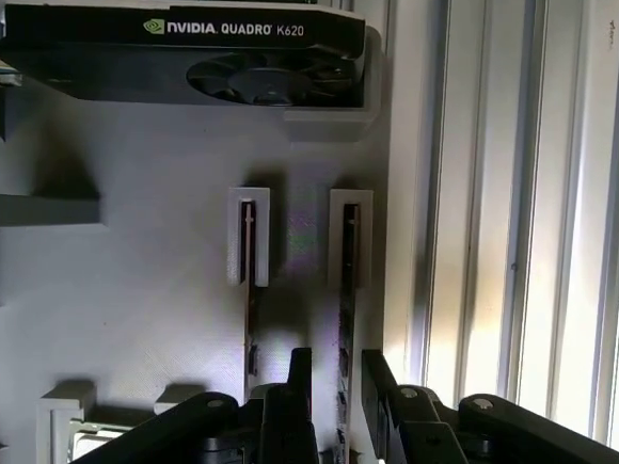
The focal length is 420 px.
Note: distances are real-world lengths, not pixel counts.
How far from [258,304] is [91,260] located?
2.79 inches

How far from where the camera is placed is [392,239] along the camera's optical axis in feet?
0.569

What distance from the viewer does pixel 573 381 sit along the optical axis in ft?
0.587

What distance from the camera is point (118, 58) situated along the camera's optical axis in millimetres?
102

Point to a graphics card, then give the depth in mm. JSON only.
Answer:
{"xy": [178, 57], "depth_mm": 100}

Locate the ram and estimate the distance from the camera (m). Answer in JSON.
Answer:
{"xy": [346, 290], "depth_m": 0.163}

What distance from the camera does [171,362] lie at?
17.3 cm

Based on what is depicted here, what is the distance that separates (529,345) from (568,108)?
0.100 m

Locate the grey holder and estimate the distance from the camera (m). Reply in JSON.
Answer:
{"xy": [66, 406], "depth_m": 0.165}

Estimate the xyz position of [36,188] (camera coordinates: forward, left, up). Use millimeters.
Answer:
(169, 111, 18)

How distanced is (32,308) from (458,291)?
0.581ft

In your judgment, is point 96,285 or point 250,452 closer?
point 250,452

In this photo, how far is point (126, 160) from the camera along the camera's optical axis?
0.168m

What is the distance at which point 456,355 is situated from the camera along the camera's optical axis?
178 mm

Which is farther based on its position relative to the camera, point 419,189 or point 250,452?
point 419,189

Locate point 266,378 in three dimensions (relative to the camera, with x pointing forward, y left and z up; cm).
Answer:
(17.4, 1.8, -6.0)

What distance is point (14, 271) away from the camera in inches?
6.74

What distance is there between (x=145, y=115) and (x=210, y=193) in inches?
1.59

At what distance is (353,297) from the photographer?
0.157m
